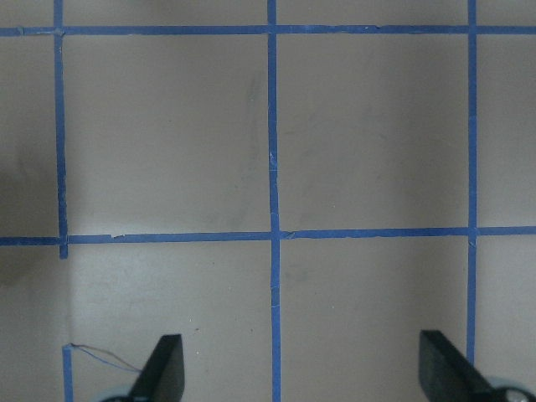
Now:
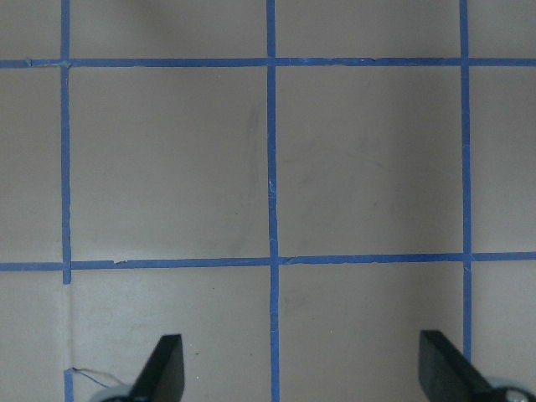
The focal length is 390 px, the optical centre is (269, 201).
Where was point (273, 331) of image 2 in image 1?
[274, 306]
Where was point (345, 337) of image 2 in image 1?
[347, 312]
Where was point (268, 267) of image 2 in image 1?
[269, 241]
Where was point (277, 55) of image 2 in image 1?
[278, 23]
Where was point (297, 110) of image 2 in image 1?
[299, 79]
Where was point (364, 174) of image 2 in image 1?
[368, 146]
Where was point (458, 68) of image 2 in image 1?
[465, 36]
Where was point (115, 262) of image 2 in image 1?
[112, 236]
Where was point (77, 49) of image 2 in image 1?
[71, 16]
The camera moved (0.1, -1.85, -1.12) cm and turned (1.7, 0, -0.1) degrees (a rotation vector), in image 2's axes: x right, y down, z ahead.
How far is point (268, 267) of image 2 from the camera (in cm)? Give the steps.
Same point in image 1: (269, 241)
Lens distortion: small
Without the rotation = (269, 241) rotated by (-1.7, 0, 0.1) degrees = (269, 253)
Parallax in y = 253 - 267 = -14 px
Pixels from centre = 253 - 201 = 52 px
Depth = (focal length × move down - pixels from centre × move ahead) / parallax = (390 × (-1.85) - 52 × (-1.12)) / (-14) = (-721.5 - (-58.24)) / (-14) = -663.26 / (-14) = 47.4 cm
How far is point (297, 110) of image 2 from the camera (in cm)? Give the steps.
Same point in image 1: (299, 79)
Lens distortion: small
Without the rotation = (299, 79) rotated by (-1.7, 0, 0.1) degrees = (299, 92)
Parallax in y = 92 - 110 = -18 px
Pixels from centre = 92 - 201 = -109 px
Depth = (focal length × move down - pixels from centre × move ahead) / parallax = (390 × (-1.85) - (-109) × (-1.12)) / (-18) = (-721.5 - 122.08) / (-18) = -843.58 / (-18) = 46.9 cm
